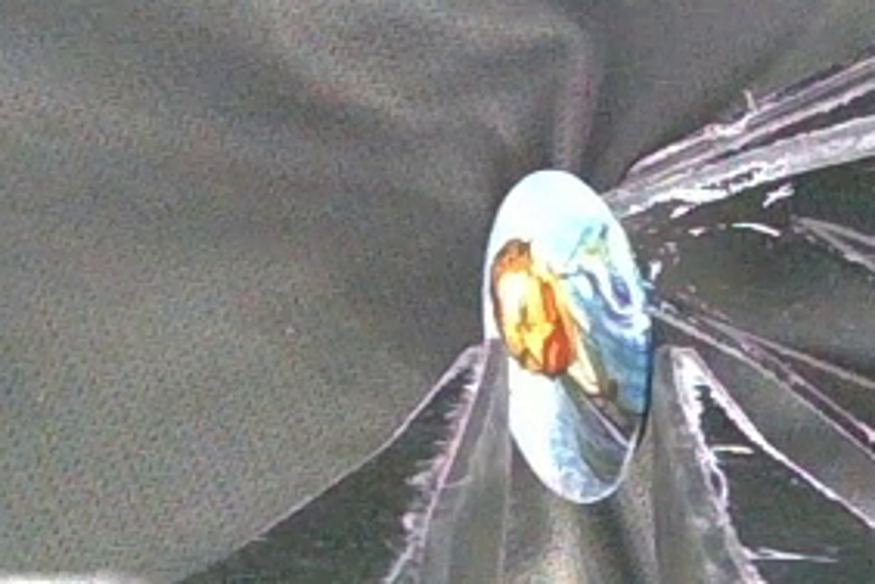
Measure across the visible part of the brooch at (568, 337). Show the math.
True size: about 4.4 cm
Opposite edges: (552, 173), (585, 504)
Size in pixels = sqrt((585 - 552)^2 + (504 - 173)^2) = 333 px
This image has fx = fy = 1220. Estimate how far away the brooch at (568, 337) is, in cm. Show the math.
Distance from the camera = focal length * true size / size in pixels = 1220 * 4.4 / 333 = 16.1 cm
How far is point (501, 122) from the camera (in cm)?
17.7
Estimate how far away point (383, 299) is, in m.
0.171
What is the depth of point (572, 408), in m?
0.151
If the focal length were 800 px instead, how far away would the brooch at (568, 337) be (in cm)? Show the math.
Distance from the camera = focal length * true size / size in pixels = 800 * 4.4 / 333 = 10.6 cm
